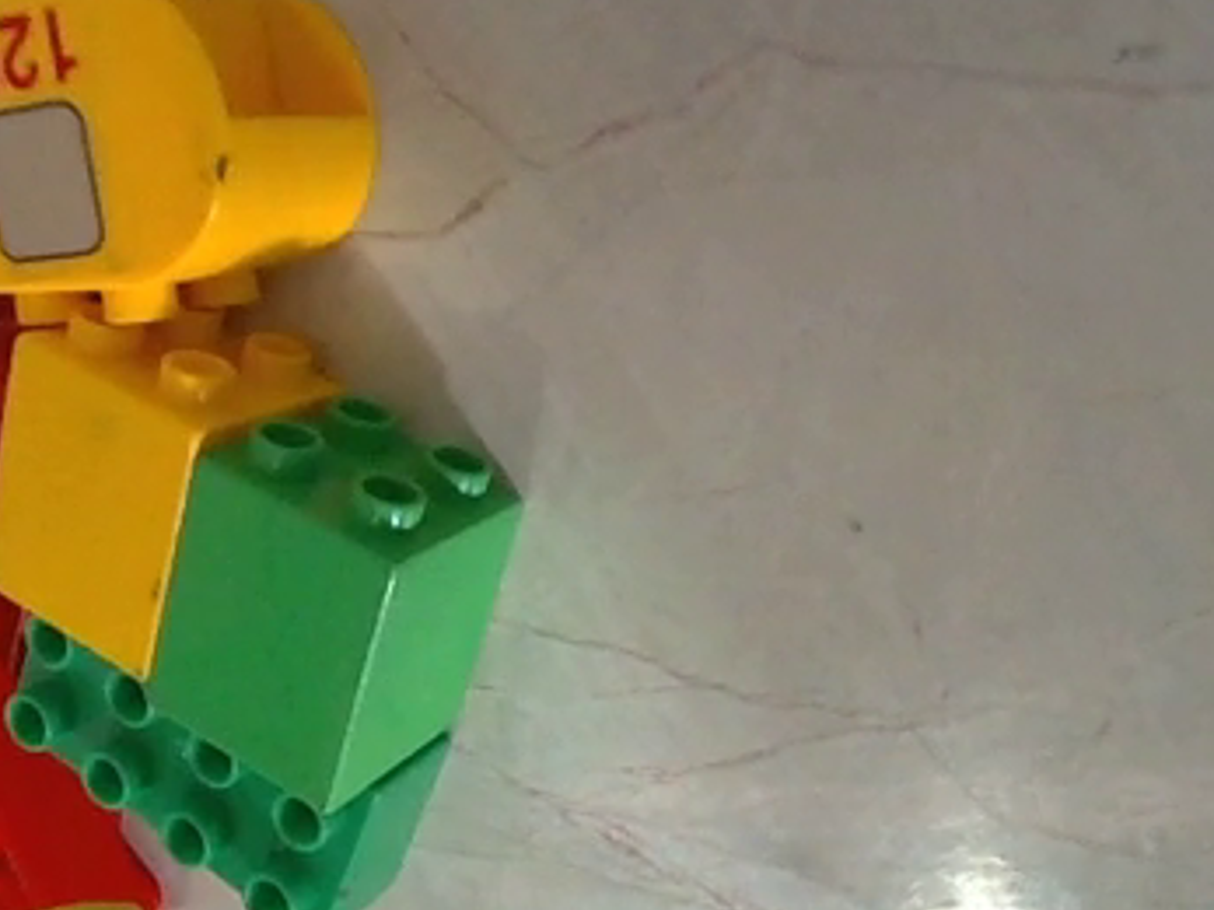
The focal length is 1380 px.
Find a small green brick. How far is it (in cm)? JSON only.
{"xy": [306, 869], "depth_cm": 19.7}
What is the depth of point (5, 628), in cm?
21.1
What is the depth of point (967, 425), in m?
0.164
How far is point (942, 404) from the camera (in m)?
0.165
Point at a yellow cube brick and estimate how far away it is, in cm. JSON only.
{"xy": [117, 407], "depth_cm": 17.6}
